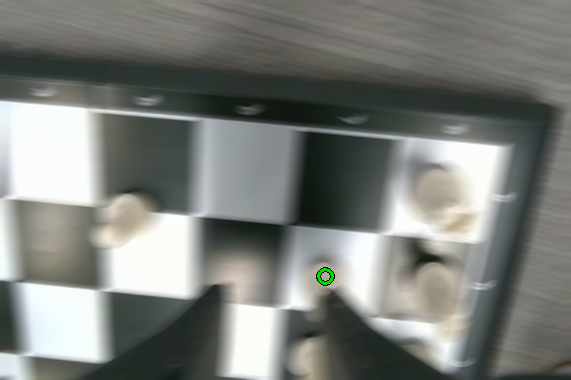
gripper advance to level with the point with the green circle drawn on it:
0.018 m
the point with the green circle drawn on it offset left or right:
right 0.019 m
